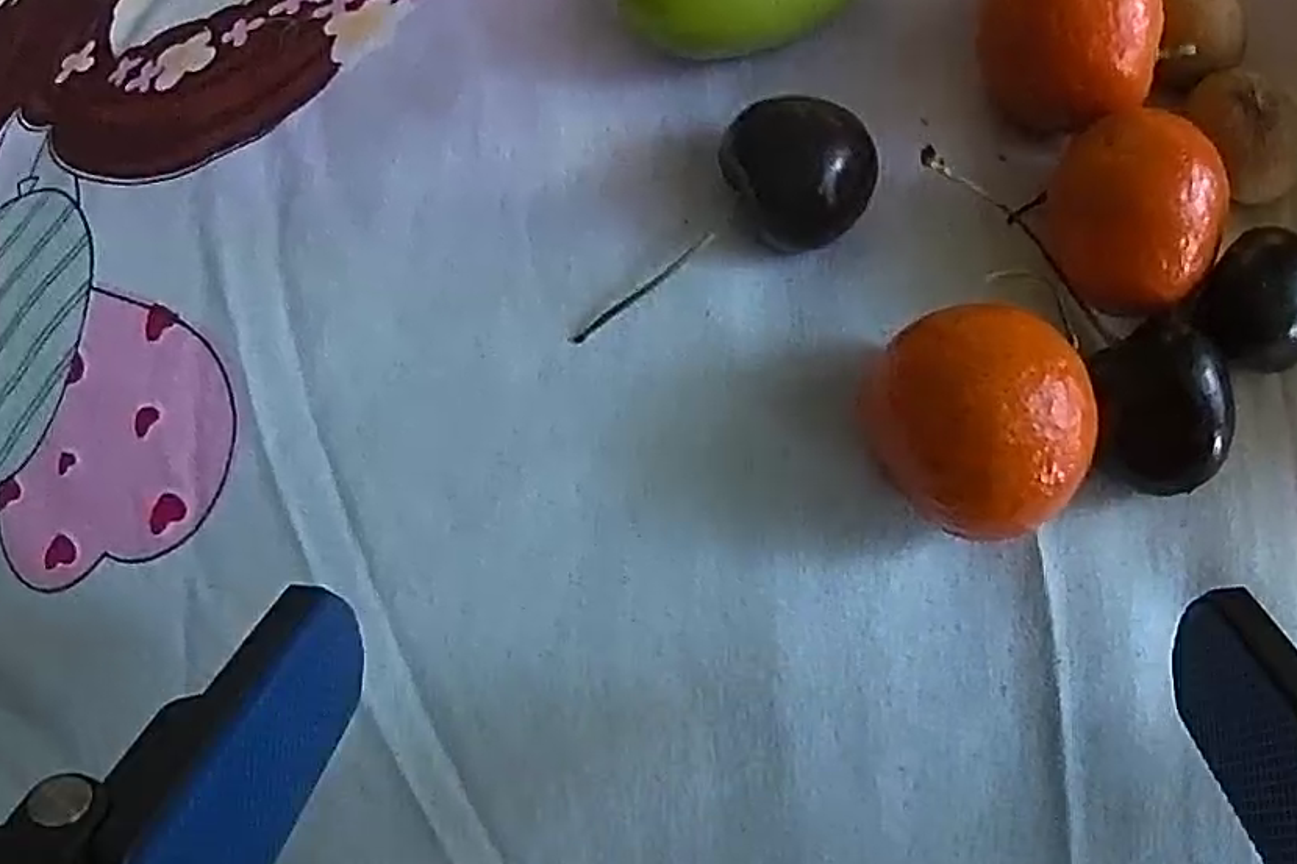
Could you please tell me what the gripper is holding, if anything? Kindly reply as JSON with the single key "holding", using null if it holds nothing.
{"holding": null}
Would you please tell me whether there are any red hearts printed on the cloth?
Yes, there are red hearts printed on a pink shape on the cloth.
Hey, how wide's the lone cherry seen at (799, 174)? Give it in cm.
2.5 centimeters
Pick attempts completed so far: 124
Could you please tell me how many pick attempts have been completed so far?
So far, 124 pick attempts have been completed.
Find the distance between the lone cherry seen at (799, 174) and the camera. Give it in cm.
15.7 centimeters
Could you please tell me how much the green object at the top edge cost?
I'm sorry, but I can't tell the price of the green object from a photo.
